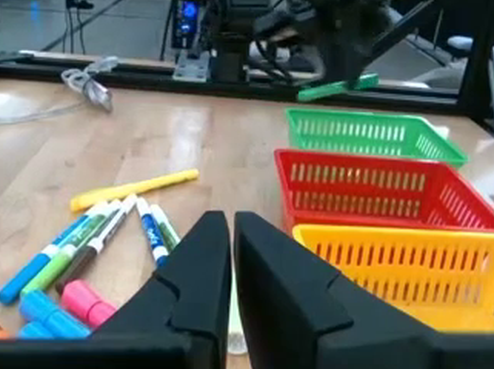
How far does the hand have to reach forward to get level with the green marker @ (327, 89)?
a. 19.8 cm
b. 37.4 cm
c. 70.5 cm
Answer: b
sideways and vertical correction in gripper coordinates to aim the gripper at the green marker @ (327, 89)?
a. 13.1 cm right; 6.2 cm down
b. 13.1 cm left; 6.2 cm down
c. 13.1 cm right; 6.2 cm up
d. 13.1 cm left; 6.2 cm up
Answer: a
